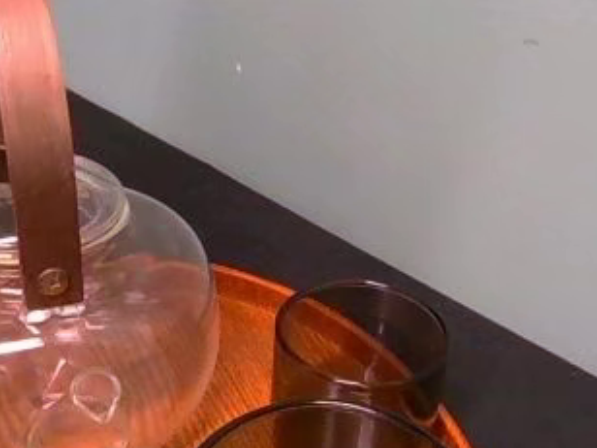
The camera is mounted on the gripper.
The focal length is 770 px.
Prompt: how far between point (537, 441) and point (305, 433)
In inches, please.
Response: Approximately 6.9 in.

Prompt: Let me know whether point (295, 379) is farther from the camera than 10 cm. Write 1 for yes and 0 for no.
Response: 1

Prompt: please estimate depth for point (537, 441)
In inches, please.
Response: 12.8 in.

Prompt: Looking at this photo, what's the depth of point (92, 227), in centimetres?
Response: Looks like 27.5 cm.

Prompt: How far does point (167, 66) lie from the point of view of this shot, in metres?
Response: Close to 0.580 m.

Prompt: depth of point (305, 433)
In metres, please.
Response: 0.188 m.

